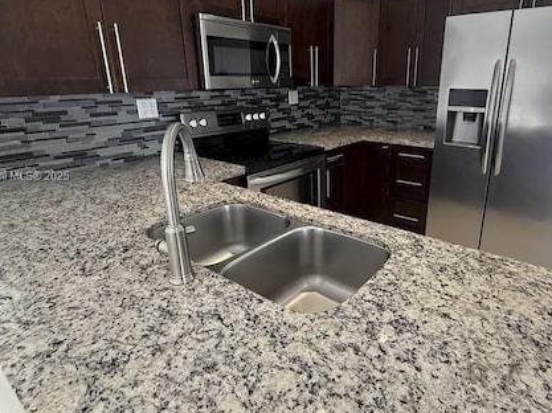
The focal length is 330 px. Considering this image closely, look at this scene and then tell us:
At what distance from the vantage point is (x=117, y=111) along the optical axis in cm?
202

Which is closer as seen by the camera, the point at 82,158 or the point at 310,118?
the point at 82,158

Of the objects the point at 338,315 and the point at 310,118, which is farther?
the point at 310,118

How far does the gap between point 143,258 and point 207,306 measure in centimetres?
31

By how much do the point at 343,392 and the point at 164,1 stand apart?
194 cm

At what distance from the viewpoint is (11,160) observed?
5.85 feet

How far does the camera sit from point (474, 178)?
2.04 meters

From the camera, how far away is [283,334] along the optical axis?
658mm

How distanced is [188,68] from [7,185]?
1.01 metres

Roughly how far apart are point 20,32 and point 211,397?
1608 millimetres

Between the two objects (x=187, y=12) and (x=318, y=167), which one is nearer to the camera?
(x=187, y=12)

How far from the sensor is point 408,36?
98.1 inches

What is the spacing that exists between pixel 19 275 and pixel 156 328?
48 centimetres

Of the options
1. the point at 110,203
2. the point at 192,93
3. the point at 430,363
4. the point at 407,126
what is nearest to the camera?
the point at 430,363

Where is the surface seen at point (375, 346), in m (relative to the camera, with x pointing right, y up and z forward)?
(0.19, -0.25, 0.60)

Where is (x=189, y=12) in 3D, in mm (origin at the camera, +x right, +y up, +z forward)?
(-452, 1073, 1831)

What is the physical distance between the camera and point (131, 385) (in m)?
0.59

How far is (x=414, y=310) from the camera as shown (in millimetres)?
675

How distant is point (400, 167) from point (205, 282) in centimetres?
209

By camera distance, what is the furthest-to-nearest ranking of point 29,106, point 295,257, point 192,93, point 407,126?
point 407,126, point 192,93, point 29,106, point 295,257

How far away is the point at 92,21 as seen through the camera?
1.57m

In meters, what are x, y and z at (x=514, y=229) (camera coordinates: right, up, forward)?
(1.59, -0.16, 1.99)

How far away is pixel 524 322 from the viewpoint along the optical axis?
23.8 inches
